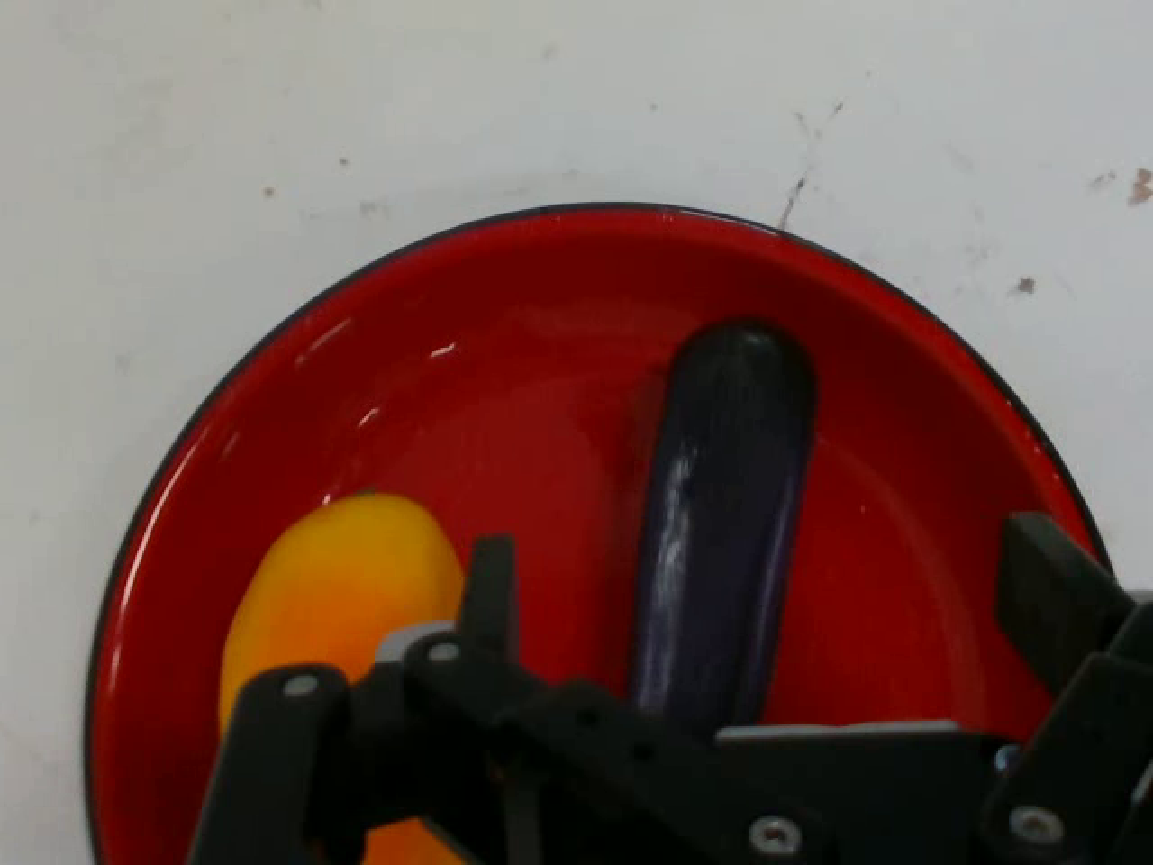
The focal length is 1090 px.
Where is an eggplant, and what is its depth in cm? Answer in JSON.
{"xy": [721, 521], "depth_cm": 25.2}
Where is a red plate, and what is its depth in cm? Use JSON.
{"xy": [505, 363], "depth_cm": 30.5}
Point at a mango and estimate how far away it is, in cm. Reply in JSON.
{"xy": [334, 586], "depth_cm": 25.0}
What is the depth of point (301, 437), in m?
0.296
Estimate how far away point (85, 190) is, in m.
0.343
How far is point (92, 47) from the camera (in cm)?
36.3
